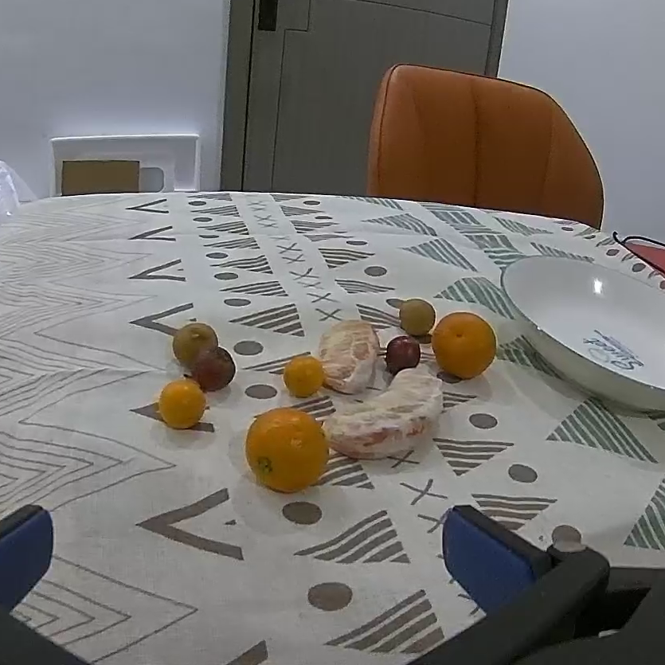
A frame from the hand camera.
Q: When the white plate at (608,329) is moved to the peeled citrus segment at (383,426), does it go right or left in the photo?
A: Left.
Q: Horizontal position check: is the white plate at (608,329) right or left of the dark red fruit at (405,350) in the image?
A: Right.
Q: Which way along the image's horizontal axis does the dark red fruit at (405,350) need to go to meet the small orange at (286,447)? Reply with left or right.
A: Left.
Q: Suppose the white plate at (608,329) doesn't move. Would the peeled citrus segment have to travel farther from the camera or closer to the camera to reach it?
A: Farther.
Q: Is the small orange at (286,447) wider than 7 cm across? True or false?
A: False.
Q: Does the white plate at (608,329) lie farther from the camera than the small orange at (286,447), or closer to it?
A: Farther.
